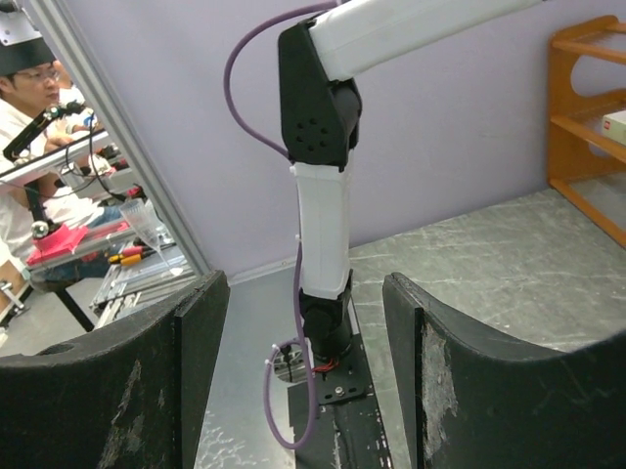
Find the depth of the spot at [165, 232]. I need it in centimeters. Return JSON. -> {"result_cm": 105.3}
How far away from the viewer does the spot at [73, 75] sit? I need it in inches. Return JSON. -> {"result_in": 24.5}
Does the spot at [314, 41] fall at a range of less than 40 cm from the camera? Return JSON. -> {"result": true}
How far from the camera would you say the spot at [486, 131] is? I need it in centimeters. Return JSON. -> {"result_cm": 75.2}
